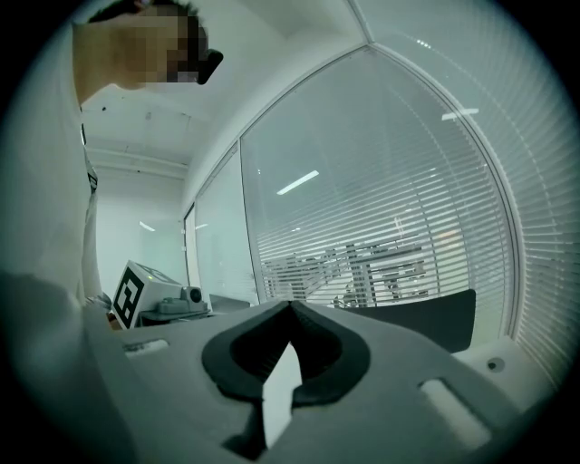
The surface at <392, 270> appears at a camera distance of 39.9 centimetres.
The surface at <329, 274> appears at a camera distance of 53.9 centimetres.
The surface at <218, 279> appears at a camera distance of 113.4 centimetres.
The surface at <261, 208> appears at a camera distance of 81.9 centimetres.
